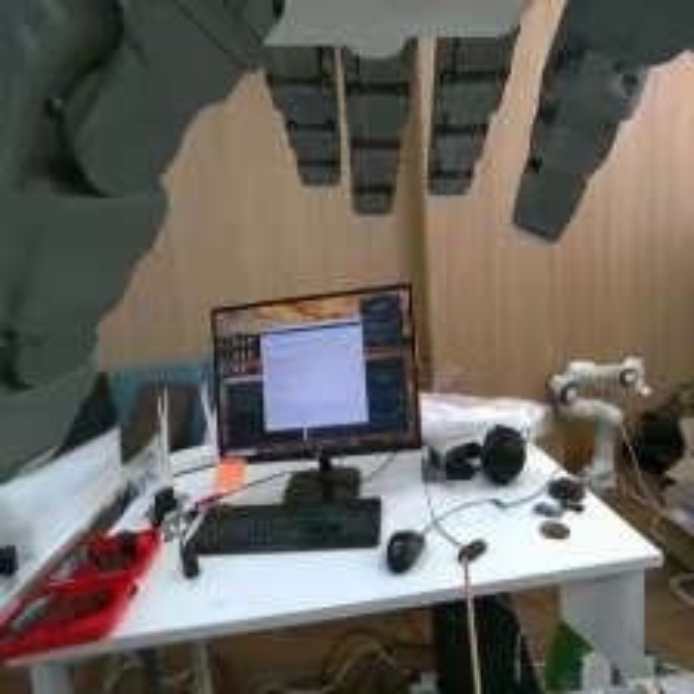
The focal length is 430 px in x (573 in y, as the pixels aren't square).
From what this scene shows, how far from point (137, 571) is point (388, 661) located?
1.097 meters

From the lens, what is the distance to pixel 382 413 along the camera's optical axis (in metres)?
1.099

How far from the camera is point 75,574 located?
34.68 inches

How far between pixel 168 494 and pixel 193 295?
1.808 meters

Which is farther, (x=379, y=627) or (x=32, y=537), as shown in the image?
(x=379, y=627)

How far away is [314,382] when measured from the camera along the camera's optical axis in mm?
1120

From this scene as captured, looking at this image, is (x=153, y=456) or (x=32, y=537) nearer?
(x=32, y=537)

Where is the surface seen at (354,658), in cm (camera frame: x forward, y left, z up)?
(164.3, -1.3, -91.8)

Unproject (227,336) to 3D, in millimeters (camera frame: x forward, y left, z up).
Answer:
(1150, 335, 19)

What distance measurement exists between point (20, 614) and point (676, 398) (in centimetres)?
346.1

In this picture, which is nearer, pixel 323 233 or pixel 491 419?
pixel 491 419

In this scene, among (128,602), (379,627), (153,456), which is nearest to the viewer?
(128,602)

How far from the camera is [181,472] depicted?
1354 millimetres

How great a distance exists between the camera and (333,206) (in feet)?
9.056

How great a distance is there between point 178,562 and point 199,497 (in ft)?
0.891

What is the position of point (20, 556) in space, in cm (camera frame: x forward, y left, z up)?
(97.2, 76.4, -36.7)

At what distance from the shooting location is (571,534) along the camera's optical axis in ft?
2.831

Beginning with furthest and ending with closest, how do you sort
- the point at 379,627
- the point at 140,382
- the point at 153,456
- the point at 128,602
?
1. the point at 140,382
2. the point at 379,627
3. the point at 153,456
4. the point at 128,602

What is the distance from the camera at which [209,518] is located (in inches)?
40.93

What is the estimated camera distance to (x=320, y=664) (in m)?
1.638

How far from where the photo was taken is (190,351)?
2766mm

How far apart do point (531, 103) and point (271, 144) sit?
63.65 inches

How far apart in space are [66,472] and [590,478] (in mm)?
2735
